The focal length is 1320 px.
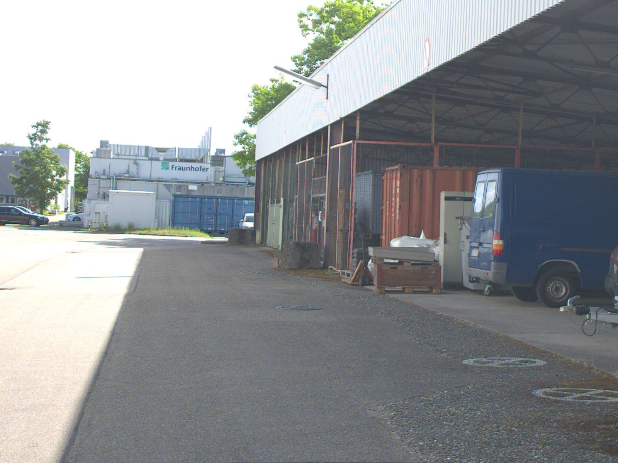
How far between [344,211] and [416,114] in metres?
13.5

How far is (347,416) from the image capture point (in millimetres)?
9972

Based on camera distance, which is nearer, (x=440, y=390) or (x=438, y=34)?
(x=440, y=390)

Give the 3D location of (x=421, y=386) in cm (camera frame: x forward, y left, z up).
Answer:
(1175, -100, -137)

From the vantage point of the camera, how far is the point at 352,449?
28.2ft

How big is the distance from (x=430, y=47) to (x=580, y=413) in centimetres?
1362

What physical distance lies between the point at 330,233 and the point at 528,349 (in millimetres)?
24560

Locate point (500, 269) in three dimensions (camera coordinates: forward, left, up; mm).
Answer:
(21928, -3172, -623)

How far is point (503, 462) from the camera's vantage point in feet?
27.0

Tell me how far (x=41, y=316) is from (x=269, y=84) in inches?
2119

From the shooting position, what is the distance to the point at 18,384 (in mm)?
11606

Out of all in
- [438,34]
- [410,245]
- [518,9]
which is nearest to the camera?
[518,9]

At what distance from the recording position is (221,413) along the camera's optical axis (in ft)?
32.8

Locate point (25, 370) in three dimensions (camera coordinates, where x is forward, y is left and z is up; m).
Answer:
(12.46, 2.66, -1.30)

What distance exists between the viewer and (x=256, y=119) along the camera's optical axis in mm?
72236

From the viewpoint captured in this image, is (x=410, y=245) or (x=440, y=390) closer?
(x=440, y=390)

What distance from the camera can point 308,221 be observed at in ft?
150

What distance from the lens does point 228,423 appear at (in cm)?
950

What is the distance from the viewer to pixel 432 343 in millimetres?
15660

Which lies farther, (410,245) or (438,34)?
(410,245)

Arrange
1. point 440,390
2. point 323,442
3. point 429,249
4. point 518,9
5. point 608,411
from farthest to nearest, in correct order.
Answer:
point 429,249, point 518,9, point 440,390, point 608,411, point 323,442

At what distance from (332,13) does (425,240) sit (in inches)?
1778

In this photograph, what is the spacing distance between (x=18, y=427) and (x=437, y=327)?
30.9 ft
